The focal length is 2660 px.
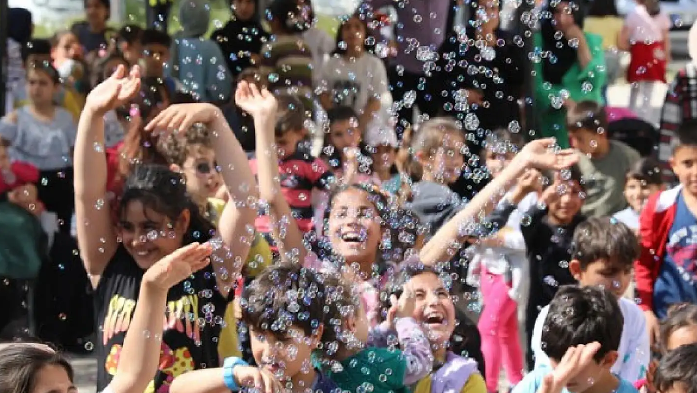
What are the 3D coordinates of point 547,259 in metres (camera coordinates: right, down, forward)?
(0.62, 0.20, 8.29)

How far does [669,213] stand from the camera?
28.7 feet

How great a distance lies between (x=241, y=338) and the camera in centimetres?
675

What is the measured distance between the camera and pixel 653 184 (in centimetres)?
927

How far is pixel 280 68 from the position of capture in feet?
29.9

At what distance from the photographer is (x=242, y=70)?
31.5 ft

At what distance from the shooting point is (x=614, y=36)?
34.8 ft

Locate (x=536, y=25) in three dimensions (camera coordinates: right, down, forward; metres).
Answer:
(0.64, -0.58, 9.00)

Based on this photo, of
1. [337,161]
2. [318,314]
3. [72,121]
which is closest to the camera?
[318,314]

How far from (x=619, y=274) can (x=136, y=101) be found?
2.72 m

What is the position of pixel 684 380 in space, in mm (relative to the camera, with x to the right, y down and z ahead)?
(749, 411, 5915)

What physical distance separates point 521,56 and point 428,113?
413 millimetres

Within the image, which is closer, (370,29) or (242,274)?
(242,274)

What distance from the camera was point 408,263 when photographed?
21.2ft

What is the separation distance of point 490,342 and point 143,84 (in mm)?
1655

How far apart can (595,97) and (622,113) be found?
1051 mm

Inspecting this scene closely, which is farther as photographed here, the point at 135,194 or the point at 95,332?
the point at 95,332

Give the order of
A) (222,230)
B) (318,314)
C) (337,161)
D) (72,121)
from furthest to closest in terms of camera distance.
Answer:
(72,121), (337,161), (222,230), (318,314)

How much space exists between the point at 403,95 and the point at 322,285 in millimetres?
3175

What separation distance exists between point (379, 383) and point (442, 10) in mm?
3170

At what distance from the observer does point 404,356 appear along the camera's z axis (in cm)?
570

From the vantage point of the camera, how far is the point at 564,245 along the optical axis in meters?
8.20

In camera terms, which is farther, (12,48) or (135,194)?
(12,48)
